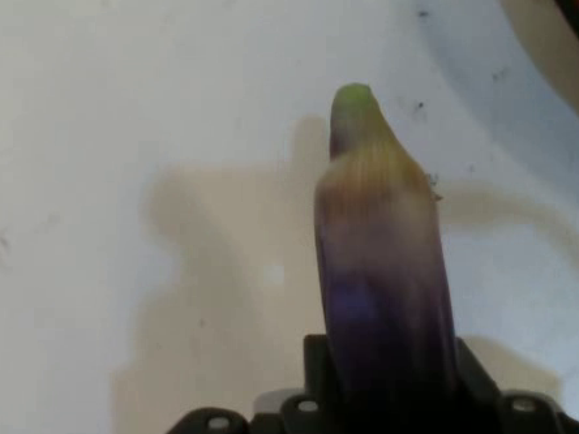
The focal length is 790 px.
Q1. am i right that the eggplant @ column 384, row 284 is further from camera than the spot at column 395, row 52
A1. No

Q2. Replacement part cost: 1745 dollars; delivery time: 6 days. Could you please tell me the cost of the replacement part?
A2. 1745 dollars

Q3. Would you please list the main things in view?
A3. Purple eggplant, black gripper, white surface

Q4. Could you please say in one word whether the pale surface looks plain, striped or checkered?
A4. Plain

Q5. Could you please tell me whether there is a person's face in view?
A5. No, there isn't.

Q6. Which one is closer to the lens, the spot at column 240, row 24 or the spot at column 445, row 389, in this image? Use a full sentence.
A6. When the spot at column 240, row 24 and the spot at column 445, row 389 are compared by distance to the camera, the closer is the spot at column 445, row 389.

